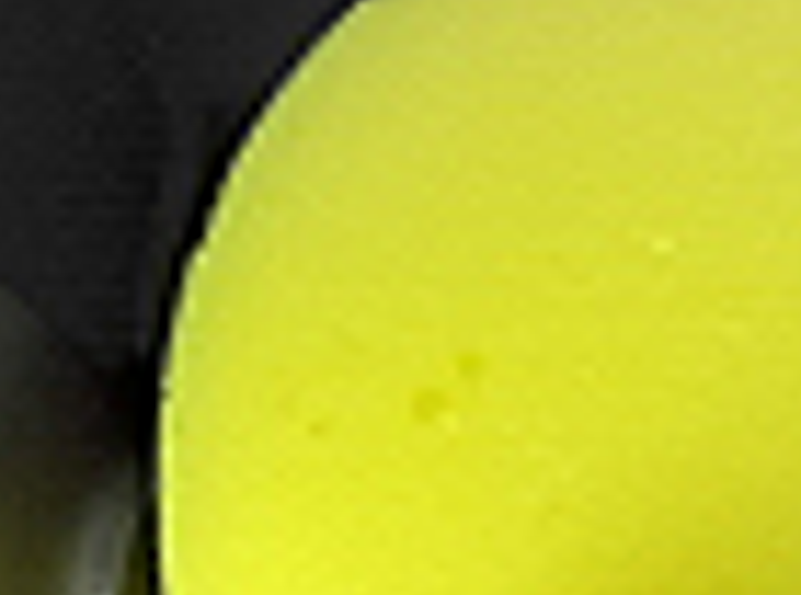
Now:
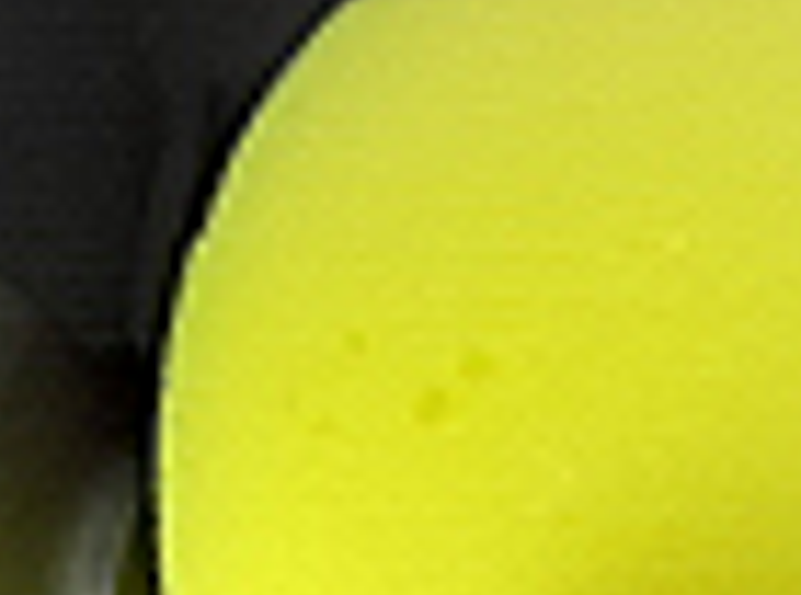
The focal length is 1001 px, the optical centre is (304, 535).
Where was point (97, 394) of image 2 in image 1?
[98, 399]
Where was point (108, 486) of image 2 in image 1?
[113, 491]
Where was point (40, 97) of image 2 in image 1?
[44, 117]
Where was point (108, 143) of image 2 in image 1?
[110, 160]
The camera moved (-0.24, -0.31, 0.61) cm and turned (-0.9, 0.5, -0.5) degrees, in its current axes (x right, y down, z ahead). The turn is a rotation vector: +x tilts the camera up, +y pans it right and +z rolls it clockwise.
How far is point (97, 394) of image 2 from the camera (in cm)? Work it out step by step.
Same point in image 1: (98, 399)
Lens distortion: small
Corrected for the turn = (98, 399) rotated by (0.9, -0.5, 0.5) degrees = (90, 381)
Disparity in y = 381 − 394 = -13 px
Pixels from centre = 381 − 535 = -154 px
Depth = (focal length × move down − pixels from centre × move ahead) ÷ disparity = (1001 × (-0.31) − (-154) × 0.61) ÷ (-13) = (-310.31 − (-93.94)) ÷ (-13) = -216.37 ÷ (-13) = 16.6 cm
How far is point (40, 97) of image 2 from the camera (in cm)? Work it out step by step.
Same point in image 1: (44, 117)
Lens distortion: small
Corrected for the turn = (44, 117) rotated by (0.9, -0.5, 0.5) degrees = (37, 95)
Disparity in x = 37 − 40 = -3 px, too small to triangulate
Estimated depth ≈ 26.7 cm
